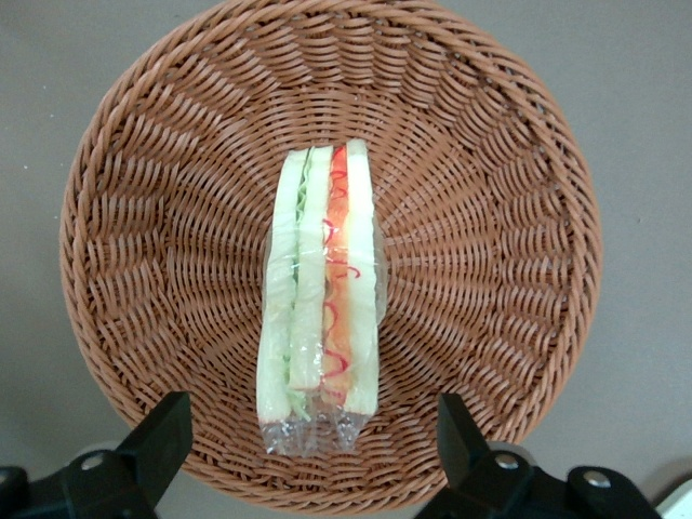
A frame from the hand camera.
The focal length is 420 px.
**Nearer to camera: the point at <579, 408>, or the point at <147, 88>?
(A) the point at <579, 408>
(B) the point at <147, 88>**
B

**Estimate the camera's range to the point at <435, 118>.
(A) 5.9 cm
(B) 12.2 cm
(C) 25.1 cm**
C

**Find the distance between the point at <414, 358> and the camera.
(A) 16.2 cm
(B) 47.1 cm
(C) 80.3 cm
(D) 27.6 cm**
D

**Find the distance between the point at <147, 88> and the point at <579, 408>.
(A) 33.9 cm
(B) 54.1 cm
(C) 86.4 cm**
A

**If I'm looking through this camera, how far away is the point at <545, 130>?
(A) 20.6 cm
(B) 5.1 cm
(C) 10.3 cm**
A

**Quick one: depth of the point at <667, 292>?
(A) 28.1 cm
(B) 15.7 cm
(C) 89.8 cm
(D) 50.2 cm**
A

